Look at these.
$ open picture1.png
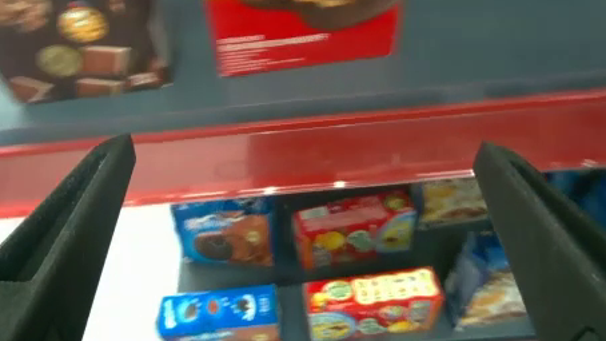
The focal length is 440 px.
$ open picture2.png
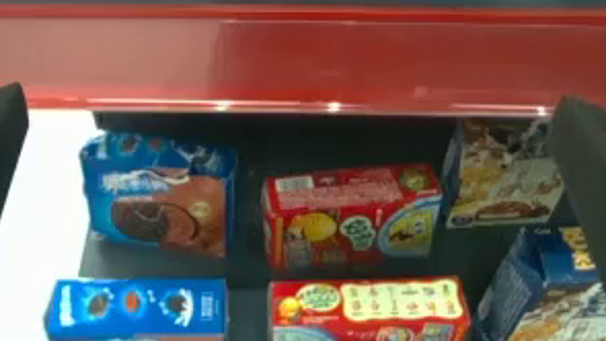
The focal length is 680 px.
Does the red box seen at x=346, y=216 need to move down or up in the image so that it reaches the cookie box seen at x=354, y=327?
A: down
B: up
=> A
